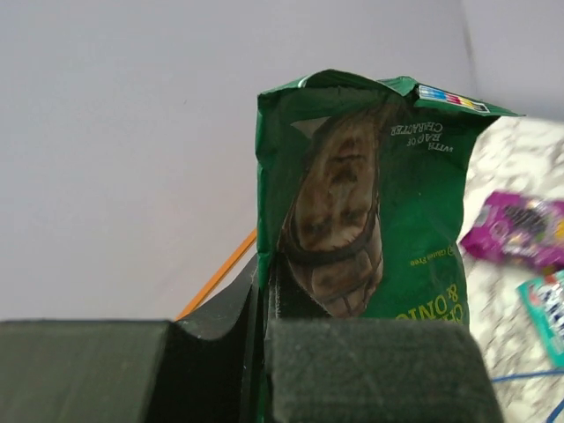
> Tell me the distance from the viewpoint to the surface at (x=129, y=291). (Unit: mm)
650 millimeters.
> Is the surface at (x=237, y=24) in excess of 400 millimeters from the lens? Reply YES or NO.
YES.
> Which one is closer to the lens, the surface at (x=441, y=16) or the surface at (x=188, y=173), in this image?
The surface at (x=188, y=173).
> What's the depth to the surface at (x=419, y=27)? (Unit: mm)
748 millimeters.
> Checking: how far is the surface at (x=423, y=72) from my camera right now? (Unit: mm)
803 millimeters.
